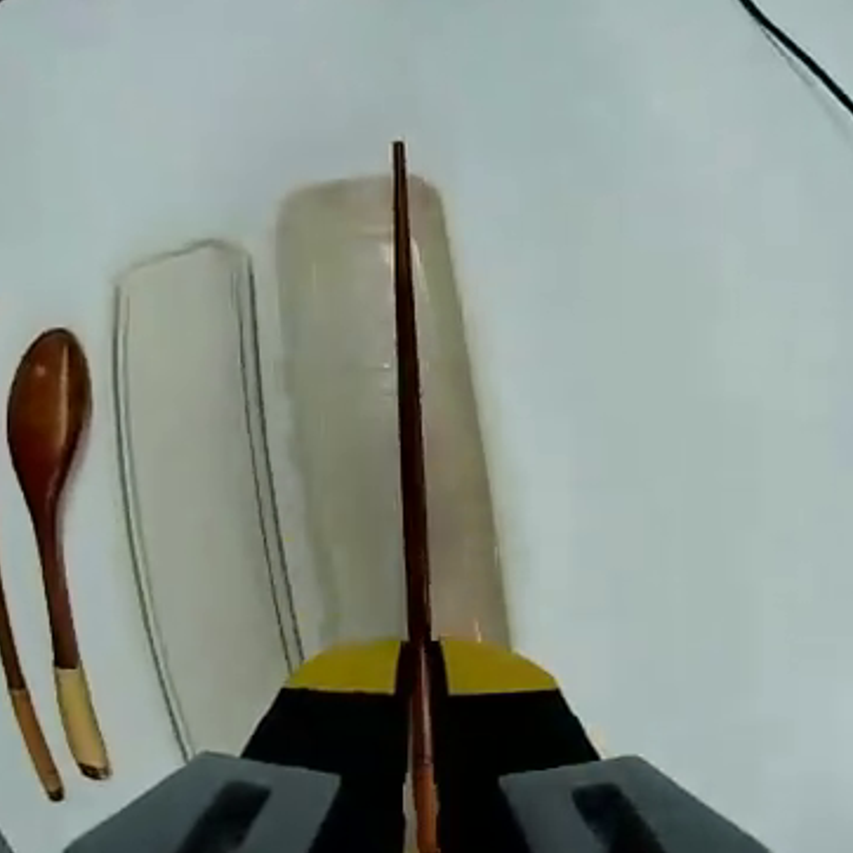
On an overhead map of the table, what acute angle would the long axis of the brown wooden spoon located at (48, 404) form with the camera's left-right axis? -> 86°
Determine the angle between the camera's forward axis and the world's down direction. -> 6°
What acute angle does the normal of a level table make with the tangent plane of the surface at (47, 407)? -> 88°
